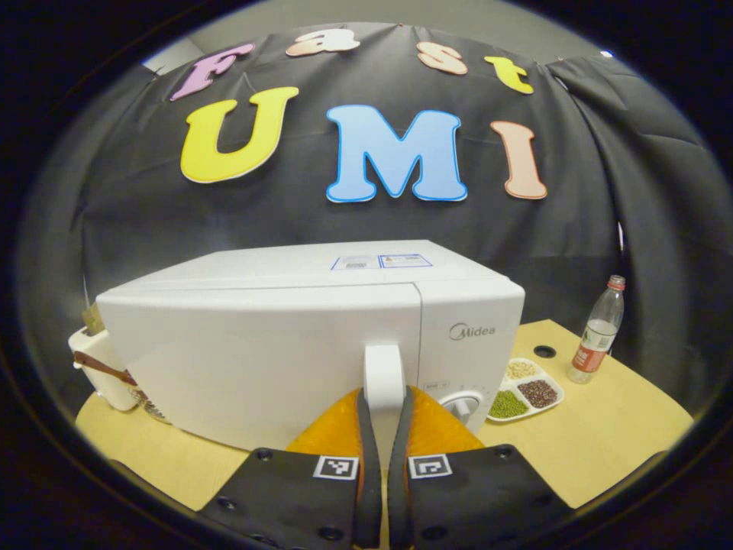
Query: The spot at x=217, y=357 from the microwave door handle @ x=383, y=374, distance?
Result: Around 5.0 inches
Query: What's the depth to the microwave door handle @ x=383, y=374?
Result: Around 5.1 inches
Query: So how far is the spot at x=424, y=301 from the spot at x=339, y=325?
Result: Around 2.1 inches
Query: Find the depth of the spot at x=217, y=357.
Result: Around 6.0 inches
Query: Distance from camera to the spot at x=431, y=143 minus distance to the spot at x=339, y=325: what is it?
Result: Around 15.7 inches
